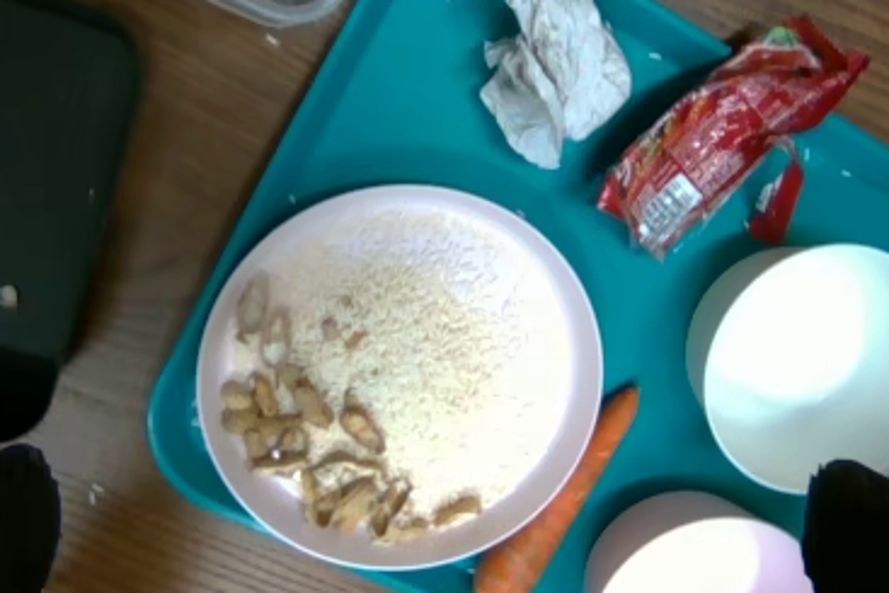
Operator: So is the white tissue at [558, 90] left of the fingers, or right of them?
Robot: Confirmed: right.
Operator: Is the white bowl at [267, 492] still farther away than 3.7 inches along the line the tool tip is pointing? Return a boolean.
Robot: true
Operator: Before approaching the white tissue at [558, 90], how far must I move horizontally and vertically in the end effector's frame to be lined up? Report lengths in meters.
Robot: Move 0.052 meters to the right and 0.027 meters down.
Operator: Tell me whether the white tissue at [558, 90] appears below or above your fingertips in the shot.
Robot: The white tissue at [558, 90] appears above the fingertips in the shot.
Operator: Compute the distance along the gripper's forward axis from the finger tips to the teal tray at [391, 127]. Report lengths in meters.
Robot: 0.268 meters from the fingertips.
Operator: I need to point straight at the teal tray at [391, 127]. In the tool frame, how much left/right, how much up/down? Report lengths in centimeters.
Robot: Aligning the claw with the teal tray at [391, 127] in the gripper frame takes 1.9 centimeters to the left and 5.1 centimeters down.
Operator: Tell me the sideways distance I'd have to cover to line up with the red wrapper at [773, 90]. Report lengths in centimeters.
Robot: 15.3 centimeters to the right or so.
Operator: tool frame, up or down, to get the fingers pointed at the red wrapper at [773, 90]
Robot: In the tool frame, pointing straight at the red wrapper at [773, 90] requires the gripper to move down.
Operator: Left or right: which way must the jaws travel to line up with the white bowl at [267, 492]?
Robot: From what I can see, left.
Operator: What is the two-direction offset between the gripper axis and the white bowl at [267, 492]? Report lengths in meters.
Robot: Aligning the claw with the white bowl at [267, 492] in the tool frame takes 0.077 meters to the left and 0.206 meters down.
